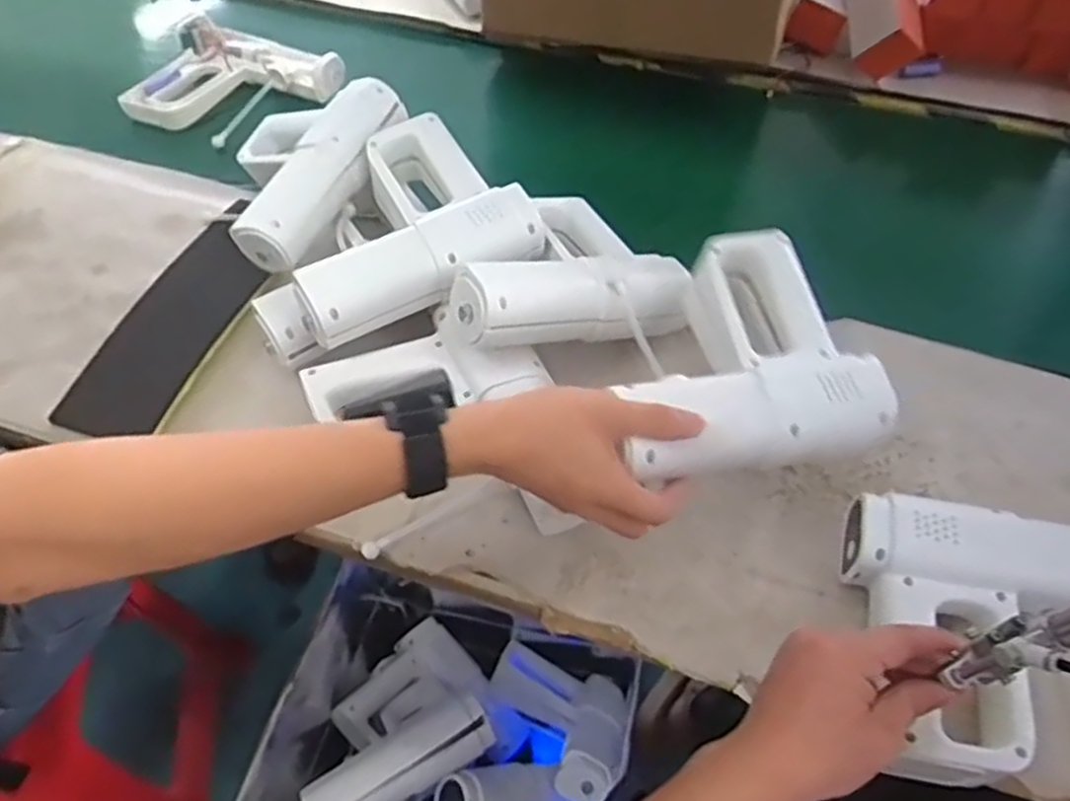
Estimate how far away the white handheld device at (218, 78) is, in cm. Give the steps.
Edge pixels: (118, 102), (340, 57)
Actual size ≈ 27.4 cm
Size in pixels = √((340 - 118)² + (102 - 57)²) = 227 px
Focal length ≈ 780 px
Distance = focal length × actual size / size in pixels = 780 × 27.4 / 227 = 94.1 cm
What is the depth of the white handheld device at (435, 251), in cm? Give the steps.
Edge pixels: (300, 303), (527, 195)
Actual size ≈ 21.7 cm
Size in pixels = √((527 - 300)² + (303 - 195)²) = 251 px
Distance = focal length × actual size / size in pixels = 780 × 21.7 / 251 = 67.4 cm
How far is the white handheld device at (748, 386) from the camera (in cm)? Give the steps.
Edge pixels: (613, 389), (893, 389)
Actual size ≈ 20.1 cm
Size in pixels = 893 - 613 = 280 px
Distance = focal length × actual size / size in pixels = 780 × 20.1 / 280 = 56.0 cm
